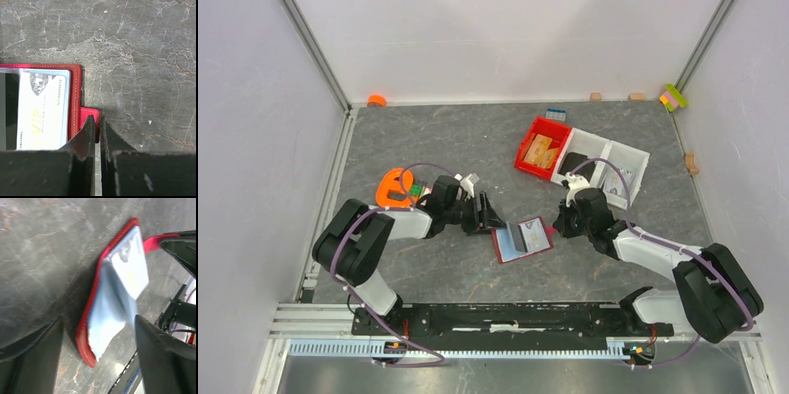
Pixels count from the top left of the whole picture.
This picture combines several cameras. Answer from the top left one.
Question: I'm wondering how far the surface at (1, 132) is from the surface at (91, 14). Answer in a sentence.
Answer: Taking depth into account, the surface at (91, 14) and the surface at (1, 132) are 5.6 in apart.

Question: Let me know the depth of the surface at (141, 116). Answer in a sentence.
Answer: The surface at (141, 116) has a depth from the camera of 6.4 in.

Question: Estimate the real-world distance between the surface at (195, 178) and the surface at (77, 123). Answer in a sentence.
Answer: Between the surface at (195, 178) and the surface at (77, 123), the distance is 5.8 in.

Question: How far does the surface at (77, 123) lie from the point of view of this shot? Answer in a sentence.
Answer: The distance between the lens and the surface at (77, 123) is 6.8 in.

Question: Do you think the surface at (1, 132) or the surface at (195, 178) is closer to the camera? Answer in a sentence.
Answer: The surface at (1, 132) and the surface at (195, 178) differ in depth, and the closer of them is the surface at (195, 178).

